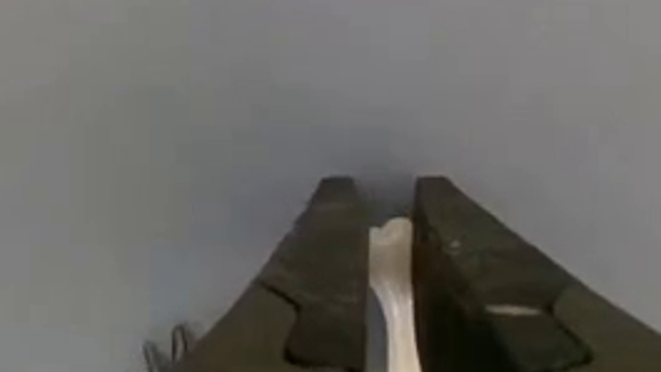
distance camera the spot at pixel (51,238)
A: 2.6 centimetres
B: 5.3 centimetres
C: 10.7 centimetres
D: 1.3 centimetres
C
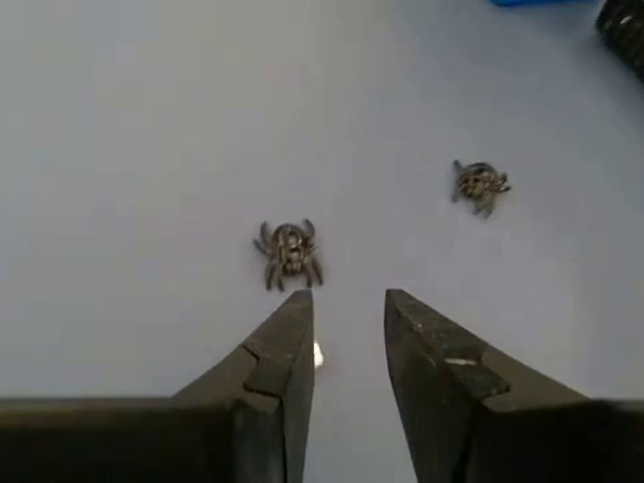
distance camera the spot at pixel (612,361)
A: 17.5 centimetres
B: 24.9 centimetres
A
